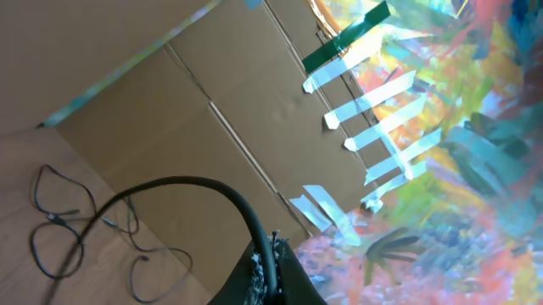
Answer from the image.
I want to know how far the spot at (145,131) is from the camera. 86.7 centimetres.
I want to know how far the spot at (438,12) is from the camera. 83.2 centimetres.
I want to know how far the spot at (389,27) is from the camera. 83.4 centimetres.
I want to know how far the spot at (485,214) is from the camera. 102.8 centimetres.
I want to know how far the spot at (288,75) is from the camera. 84.0 centimetres.
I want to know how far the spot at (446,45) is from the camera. 85.9 centimetres.
